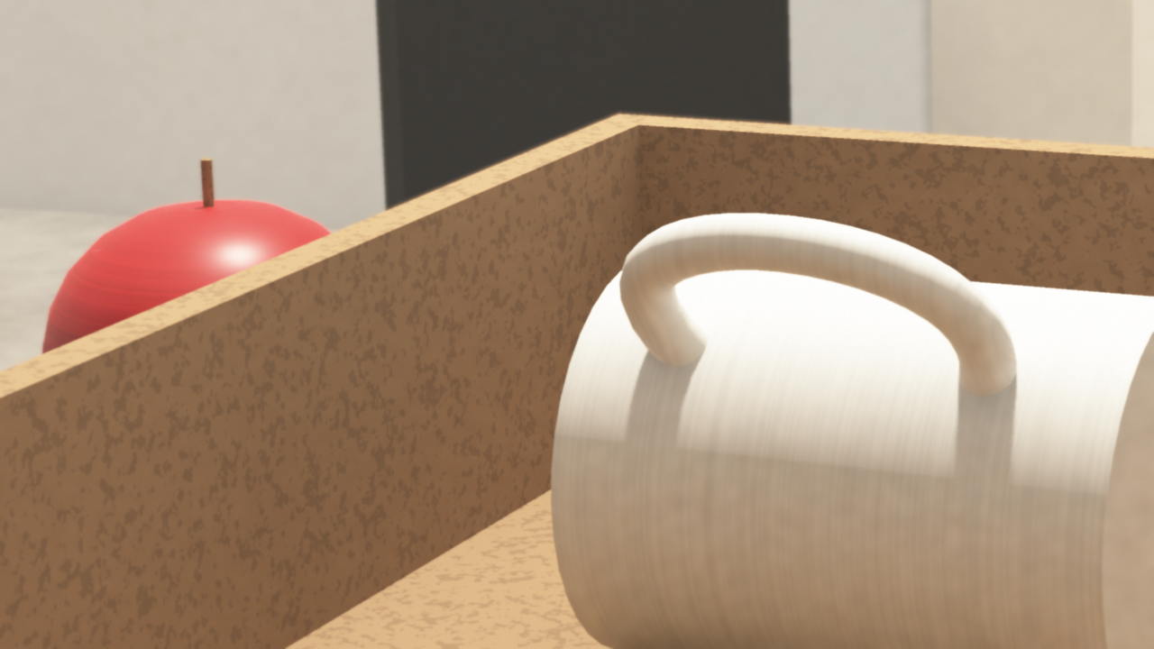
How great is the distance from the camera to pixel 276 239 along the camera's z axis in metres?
0.750

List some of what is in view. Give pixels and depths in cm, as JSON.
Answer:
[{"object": "mug", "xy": [852, 451], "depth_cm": 61.7}]

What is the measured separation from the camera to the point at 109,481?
2.061ft

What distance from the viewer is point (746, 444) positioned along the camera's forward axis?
62.5cm

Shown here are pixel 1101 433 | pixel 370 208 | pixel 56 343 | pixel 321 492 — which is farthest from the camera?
pixel 370 208

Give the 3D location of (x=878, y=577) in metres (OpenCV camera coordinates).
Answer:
(0.052, 0.044, 0.617)

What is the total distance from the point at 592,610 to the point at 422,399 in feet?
0.296

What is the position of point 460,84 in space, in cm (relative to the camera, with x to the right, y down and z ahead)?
(-11.3, -23.2, 344.4)

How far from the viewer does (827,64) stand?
4.108 m

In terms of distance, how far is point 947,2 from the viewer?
11.601ft

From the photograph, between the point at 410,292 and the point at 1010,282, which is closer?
the point at 410,292

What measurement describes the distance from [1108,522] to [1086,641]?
0.022 meters

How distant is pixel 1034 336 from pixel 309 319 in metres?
0.147

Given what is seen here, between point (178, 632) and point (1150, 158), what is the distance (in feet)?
0.775

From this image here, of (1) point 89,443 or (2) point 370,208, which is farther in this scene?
(2) point 370,208

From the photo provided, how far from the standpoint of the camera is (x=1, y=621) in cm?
60.3

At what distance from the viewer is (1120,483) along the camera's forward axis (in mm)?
601

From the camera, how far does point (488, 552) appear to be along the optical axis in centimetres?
74.1
